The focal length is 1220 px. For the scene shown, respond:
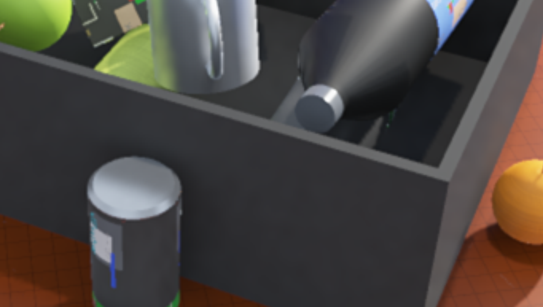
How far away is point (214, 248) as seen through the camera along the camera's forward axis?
926 mm

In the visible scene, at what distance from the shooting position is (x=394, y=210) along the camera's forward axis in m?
0.836

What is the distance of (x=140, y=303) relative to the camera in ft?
2.913

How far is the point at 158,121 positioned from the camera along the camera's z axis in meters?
0.871
